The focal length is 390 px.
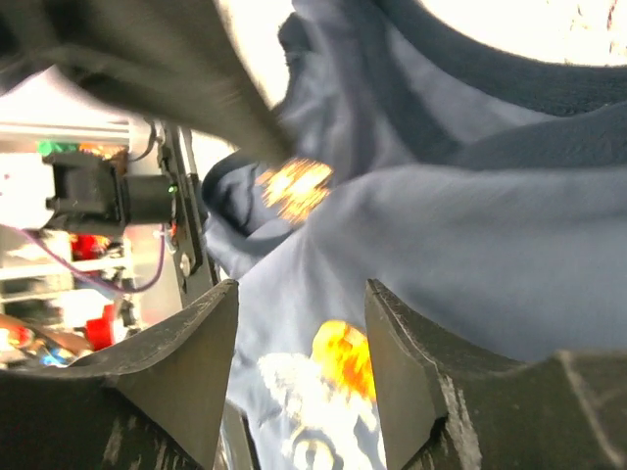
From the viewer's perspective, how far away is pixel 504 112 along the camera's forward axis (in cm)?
13.6

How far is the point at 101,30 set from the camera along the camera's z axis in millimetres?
116

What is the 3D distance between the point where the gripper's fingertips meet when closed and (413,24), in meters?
0.12

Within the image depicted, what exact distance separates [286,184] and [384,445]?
0.299 feet

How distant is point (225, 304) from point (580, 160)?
0.12m

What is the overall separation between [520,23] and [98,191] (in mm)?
410

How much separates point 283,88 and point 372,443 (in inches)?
8.84

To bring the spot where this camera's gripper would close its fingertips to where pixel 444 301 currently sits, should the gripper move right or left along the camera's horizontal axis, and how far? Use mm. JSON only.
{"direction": "right", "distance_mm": 59}

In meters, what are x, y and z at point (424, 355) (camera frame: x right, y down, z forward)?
(0.021, 0.023, 0.076)

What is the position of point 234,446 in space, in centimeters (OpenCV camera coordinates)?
(-8.7, 22.3, 40.7)

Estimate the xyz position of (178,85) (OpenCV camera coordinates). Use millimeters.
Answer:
(-43, -47, 120)

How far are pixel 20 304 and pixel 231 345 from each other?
9.133 feet

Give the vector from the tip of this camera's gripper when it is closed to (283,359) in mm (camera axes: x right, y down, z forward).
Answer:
(-16, 65, 117)

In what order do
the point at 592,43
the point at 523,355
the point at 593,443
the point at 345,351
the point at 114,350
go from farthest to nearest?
the point at 345,351 → the point at 523,355 → the point at 592,43 → the point at 114,350 → the point at 593,443

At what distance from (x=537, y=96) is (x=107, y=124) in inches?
29.70

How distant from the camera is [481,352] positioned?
0.08 meters

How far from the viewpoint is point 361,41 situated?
0.18 m

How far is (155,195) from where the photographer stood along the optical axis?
0.46 metres

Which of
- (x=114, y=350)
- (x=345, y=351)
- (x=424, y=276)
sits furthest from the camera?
(x=345, y=351)

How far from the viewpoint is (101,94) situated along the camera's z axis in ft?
0.44

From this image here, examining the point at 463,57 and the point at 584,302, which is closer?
the point at 584,302

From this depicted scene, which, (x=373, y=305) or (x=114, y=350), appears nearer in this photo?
(x=114, y=350)

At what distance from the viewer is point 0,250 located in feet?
6.69

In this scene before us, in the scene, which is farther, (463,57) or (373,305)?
(463,57)

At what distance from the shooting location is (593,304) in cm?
11.8

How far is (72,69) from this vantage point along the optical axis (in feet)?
0.42

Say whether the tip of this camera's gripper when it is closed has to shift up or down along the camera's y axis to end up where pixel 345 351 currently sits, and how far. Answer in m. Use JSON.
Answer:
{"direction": "down", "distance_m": 0.041}
